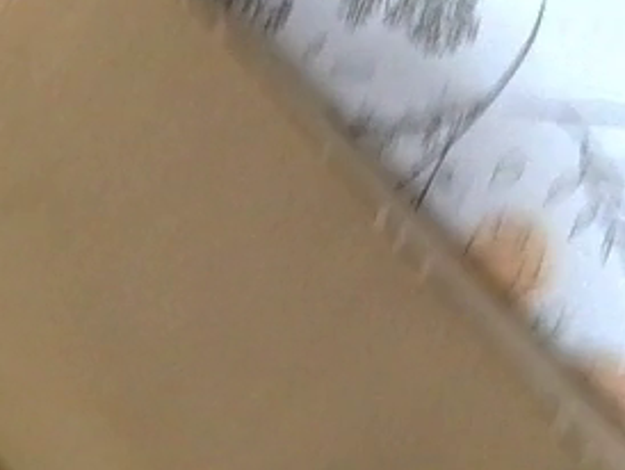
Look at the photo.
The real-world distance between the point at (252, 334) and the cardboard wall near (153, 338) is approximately 1.0 in.
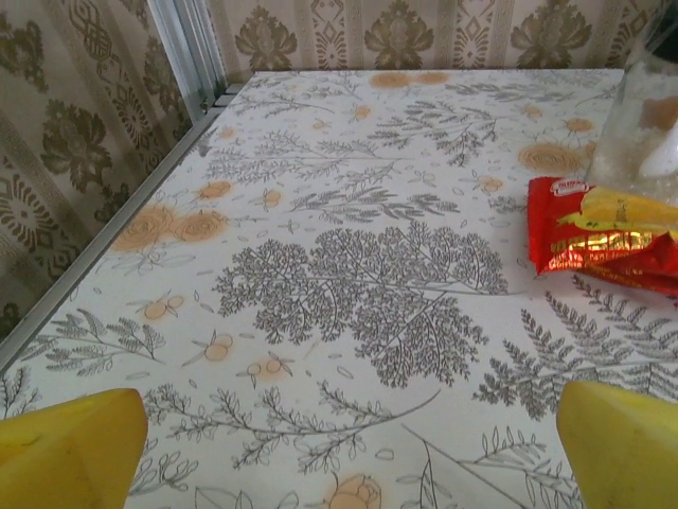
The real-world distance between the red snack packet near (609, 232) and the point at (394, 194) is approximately 5.0 in.
